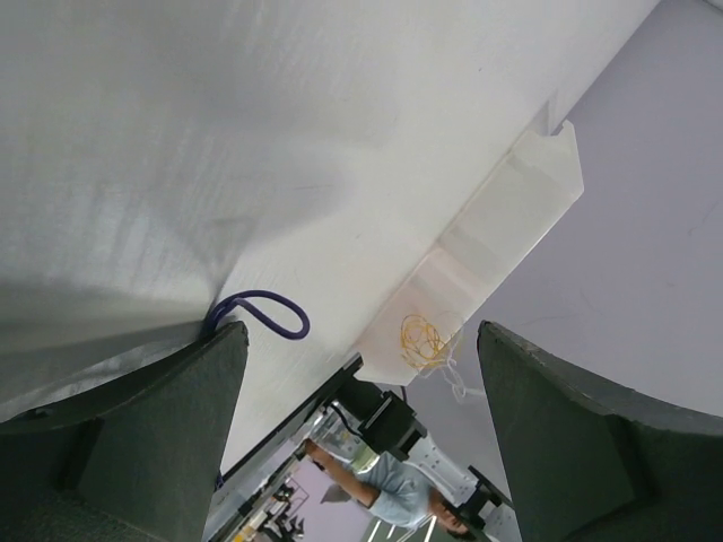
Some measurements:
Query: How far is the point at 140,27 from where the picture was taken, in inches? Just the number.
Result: 2.1
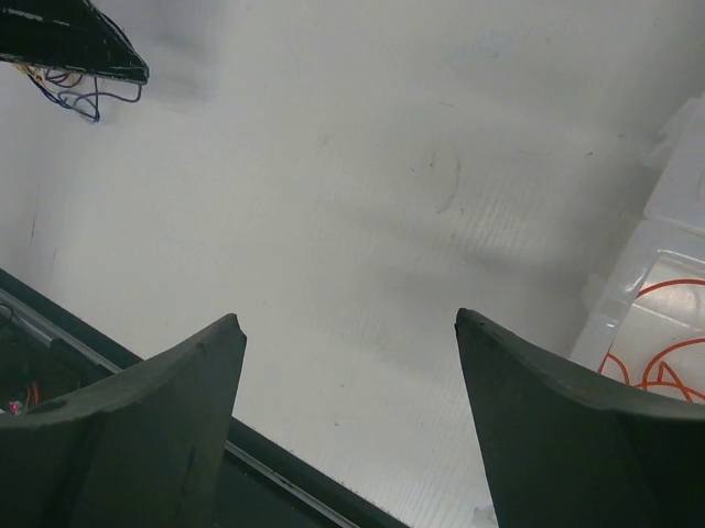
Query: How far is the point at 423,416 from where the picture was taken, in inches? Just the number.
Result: 10.9
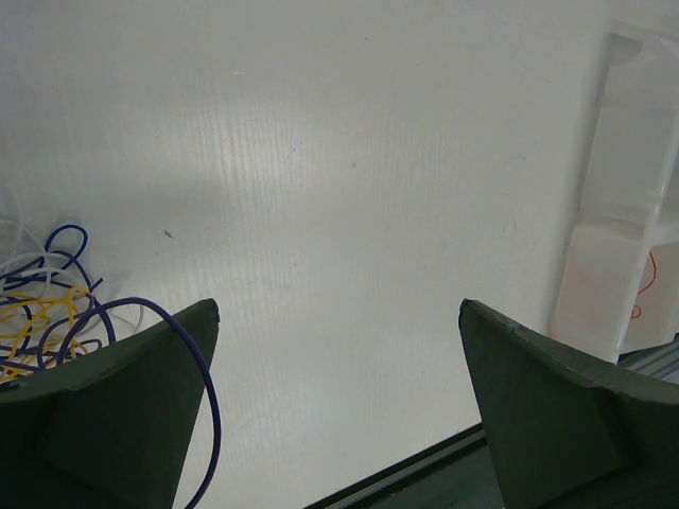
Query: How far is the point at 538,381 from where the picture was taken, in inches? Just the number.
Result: 3.6
